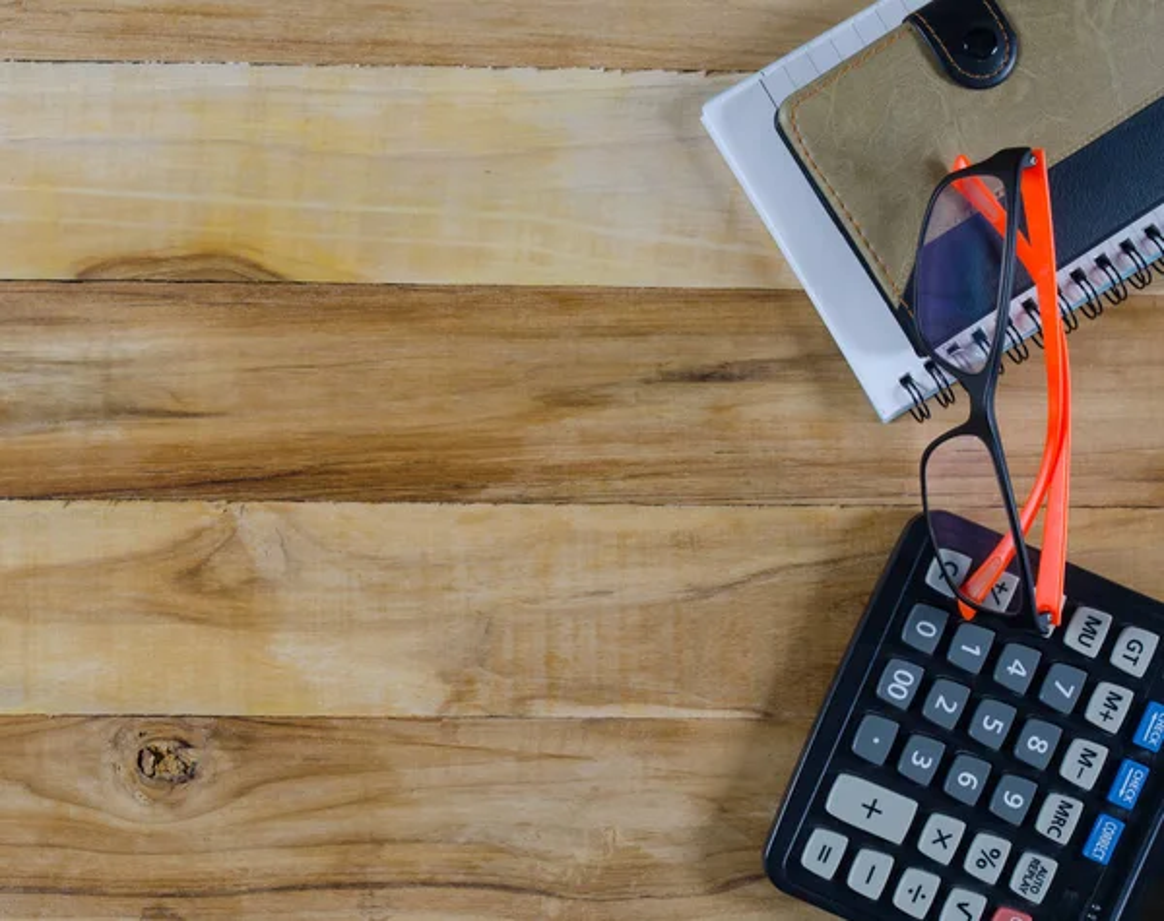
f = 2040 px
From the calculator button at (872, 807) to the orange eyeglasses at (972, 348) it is 14.2 centimetres.
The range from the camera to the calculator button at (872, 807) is 61.5 centimetres.
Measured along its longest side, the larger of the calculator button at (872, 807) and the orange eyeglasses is the orange eyeglasses.
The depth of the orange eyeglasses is 61.7 centimetres.
